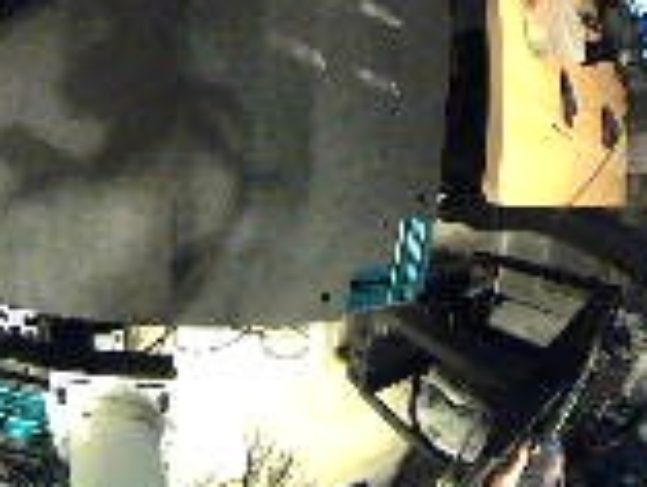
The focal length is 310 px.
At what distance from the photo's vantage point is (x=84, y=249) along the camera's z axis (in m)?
0.168

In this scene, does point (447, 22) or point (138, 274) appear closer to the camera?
point (138, 274)

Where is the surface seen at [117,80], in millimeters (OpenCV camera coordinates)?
(-128, -92, 146)

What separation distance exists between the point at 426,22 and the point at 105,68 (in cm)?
29.1

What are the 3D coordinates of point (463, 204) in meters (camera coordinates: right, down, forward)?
(0.387, -0.090, 0.829)

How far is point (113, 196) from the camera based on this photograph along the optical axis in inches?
6.58

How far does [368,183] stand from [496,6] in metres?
0.366

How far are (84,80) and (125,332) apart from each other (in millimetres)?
653

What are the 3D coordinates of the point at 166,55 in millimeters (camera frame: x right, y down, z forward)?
(-100, -114, 155)

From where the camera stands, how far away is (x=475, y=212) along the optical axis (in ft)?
2.641

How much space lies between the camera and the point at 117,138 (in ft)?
0.518

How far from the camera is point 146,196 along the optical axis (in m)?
0.177

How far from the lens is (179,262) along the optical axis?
200 millimetres

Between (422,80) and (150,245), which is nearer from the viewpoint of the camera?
(150,245)

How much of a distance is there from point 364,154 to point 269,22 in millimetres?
130

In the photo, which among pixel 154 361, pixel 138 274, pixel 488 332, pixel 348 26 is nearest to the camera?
pixel 138 274

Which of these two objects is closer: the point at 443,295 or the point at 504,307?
the point at 443,295

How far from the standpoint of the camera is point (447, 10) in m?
0.259

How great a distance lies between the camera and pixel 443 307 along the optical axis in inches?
54.16

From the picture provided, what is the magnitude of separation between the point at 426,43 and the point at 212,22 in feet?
0.686

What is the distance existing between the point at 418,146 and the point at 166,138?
219 millimetres

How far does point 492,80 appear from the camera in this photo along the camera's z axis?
1.220 feet

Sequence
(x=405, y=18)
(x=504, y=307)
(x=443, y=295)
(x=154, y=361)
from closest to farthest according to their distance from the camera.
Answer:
(x=405, y=18), (x=154, y=361), (x=443, y=295), (x=504, y=307)
